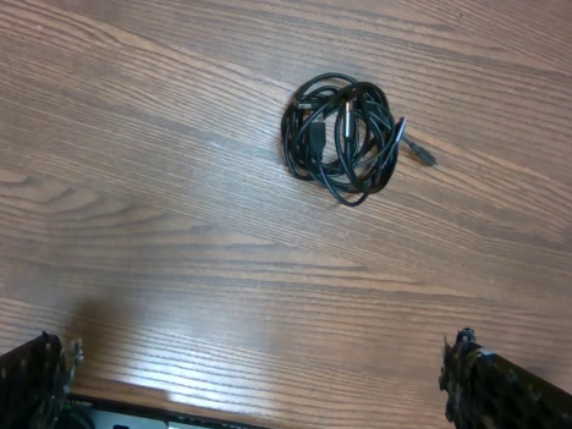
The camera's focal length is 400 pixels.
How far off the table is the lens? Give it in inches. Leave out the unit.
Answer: 16.3
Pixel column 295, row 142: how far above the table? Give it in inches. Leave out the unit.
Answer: 1.1
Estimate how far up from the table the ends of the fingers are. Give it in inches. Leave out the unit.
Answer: 12.8
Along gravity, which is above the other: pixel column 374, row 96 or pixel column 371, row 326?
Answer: pixel column 374, row 96
